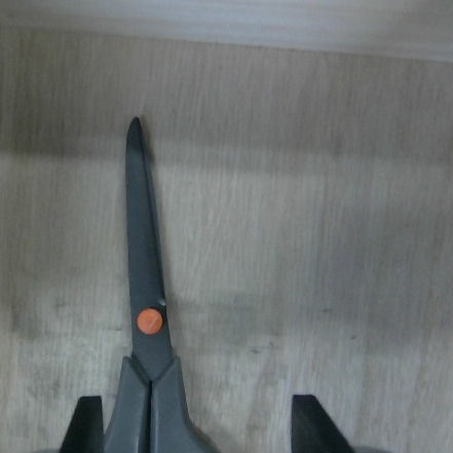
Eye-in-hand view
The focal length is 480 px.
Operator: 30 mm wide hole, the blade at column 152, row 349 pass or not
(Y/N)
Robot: Y
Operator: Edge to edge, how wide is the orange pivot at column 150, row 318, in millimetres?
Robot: Roughly 10 mm
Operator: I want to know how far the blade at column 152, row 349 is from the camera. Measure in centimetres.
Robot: Roughly 18.8 cm
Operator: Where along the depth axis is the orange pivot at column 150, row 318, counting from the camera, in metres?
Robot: Roughly 0.187 m
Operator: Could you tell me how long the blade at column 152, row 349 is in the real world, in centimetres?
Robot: Roughly 9.9 cm
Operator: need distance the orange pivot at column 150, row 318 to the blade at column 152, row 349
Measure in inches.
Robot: Roughly 0.5 in
